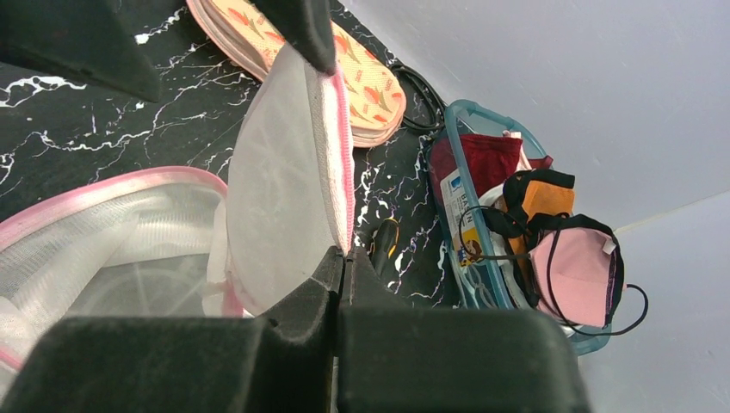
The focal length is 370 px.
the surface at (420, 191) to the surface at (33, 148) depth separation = 9.8 in
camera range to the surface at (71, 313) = 9.4 in
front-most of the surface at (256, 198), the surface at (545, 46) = the surface at (256, 198)
